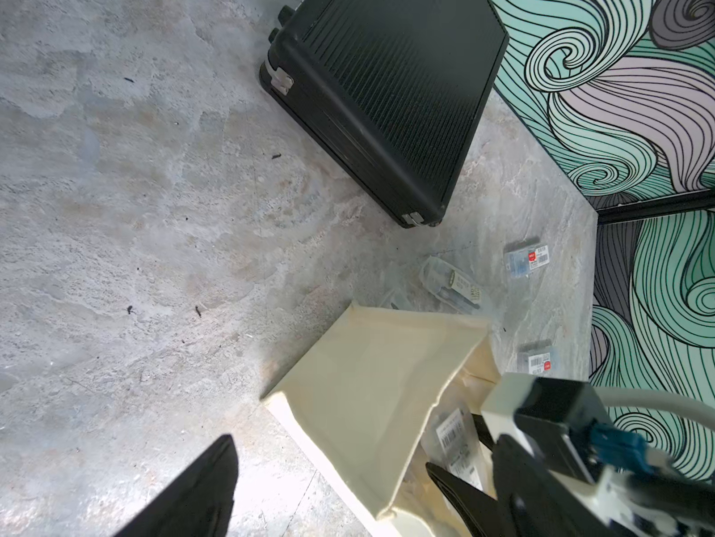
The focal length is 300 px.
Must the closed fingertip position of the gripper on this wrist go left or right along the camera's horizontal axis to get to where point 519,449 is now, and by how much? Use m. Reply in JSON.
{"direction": "right", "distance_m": 0.043}

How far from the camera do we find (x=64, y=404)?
0.633 ft

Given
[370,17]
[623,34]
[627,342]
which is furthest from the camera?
[627,342]

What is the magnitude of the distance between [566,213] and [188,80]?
28.99 inches

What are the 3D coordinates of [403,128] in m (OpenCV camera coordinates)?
(0.044, -0.125, 0.289)

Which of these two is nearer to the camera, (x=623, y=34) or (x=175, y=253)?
(x=175, y=253)

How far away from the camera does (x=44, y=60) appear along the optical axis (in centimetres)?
20.0

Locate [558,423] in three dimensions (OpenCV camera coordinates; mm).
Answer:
(94, 68, 137)

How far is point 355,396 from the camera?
0.204m

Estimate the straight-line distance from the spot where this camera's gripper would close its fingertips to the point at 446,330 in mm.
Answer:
127

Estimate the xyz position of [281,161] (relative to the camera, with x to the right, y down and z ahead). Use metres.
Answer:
(-0.071, -0.093, 0.285)

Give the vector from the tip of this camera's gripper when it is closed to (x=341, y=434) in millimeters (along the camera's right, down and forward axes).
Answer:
(-12, 44, 90)

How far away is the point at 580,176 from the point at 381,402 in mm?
788

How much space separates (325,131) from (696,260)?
87.8cm

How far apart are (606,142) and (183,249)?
2.555 feet

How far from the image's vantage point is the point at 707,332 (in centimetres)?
61.2

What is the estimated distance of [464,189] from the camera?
1.466ft

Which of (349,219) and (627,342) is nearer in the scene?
(349,219)

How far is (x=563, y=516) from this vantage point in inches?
2.40

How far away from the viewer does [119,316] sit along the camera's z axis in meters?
0.211

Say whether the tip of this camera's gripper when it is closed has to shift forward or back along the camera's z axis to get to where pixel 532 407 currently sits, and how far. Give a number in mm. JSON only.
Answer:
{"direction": "forward", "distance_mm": 55}

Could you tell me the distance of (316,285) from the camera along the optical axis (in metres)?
0.297

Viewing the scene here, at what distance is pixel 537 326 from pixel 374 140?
18.86 inches

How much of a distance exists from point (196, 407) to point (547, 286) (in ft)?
2.033

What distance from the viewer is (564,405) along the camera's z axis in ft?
0.470

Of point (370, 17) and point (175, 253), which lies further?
point (370, 17)

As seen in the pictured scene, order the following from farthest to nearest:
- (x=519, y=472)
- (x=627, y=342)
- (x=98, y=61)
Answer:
(x=627, y=342)
(x=98, y=61)
(x=519, y=472)
